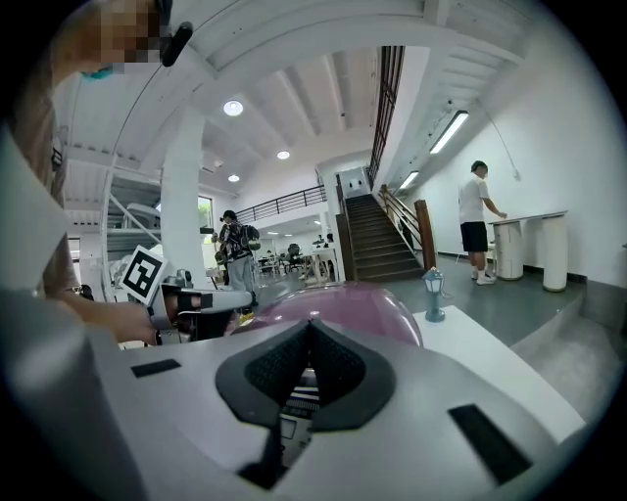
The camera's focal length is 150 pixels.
(1) Which one is closer up, the spot at [393, 187] or the spot at [301, 192]?
Solution: the spot at [393, 187]
(2) Looking at this photo, what's the depth of the spot at [324, 167] in meters?
Solution: around 6.97 m
(3) Need depth of the spot at [404, 263] from the camera. In meters, please.
Solution: around 2.52 m
(4) Measure the spot at [301, 192] to the spot at [393, 187], straight line. In meters, please.
Solution: around 4.06 m
(5) Tell me the distance between the camera and the spot at [395, 160]. In meters, please.
Solution: around 2.64 m
(6) Report the depth value at the spot at [371, 136]. In meters, please.
Solution: around 5.52 m
(7) depth from camera for the spot at [384, 284]
In meters, please.
Solution: around 2.35 m
